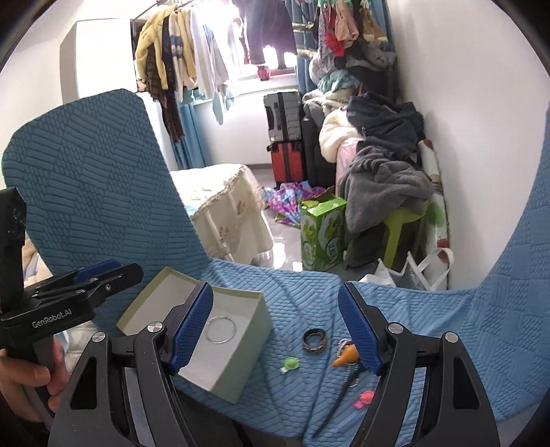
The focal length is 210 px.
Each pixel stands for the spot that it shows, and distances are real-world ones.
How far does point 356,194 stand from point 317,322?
507mm

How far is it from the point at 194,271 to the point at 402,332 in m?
0.514

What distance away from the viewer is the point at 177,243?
18.11 inches

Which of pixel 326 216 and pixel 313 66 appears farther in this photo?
pixel 313 66

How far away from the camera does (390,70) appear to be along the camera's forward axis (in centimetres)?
93.8

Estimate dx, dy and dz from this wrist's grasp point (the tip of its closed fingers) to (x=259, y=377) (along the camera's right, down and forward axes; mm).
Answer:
(-24, 214, 164)

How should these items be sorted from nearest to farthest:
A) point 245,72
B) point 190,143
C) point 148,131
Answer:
point 148,131 → point 245,72 → point 190,143

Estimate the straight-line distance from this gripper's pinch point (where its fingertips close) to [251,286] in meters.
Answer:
0.362

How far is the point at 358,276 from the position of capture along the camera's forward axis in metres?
0.926

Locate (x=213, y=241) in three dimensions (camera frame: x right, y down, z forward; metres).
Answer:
(-0.185, 0.037, 0.643)

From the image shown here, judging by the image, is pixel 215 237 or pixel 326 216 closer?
pixel 215 237

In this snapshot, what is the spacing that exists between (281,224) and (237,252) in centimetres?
60.7

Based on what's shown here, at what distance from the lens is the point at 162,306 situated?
1.303ft

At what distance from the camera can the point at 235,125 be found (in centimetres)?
210.9

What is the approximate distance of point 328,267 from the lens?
0.989 m

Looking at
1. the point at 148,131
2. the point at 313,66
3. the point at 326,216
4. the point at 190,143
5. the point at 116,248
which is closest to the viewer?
the point at 116,248

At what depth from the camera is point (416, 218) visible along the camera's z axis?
621mm

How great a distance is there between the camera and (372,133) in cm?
77.9

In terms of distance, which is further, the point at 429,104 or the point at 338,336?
the point at 429,104

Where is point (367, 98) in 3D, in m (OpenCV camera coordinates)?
(0.444, -0.616, 0.781)

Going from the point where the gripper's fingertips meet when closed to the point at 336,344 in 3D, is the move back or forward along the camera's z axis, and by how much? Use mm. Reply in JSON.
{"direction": "forward", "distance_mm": 192}

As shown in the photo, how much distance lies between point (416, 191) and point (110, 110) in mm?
799

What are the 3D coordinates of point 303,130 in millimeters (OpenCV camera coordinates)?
(214, -695, 1347)

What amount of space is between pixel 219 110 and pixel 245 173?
1020 millimetres

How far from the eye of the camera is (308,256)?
94.3 centimetres

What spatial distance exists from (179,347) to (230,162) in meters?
2.547

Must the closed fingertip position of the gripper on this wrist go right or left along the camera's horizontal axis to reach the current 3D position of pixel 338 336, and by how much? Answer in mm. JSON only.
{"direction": "right", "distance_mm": 117}
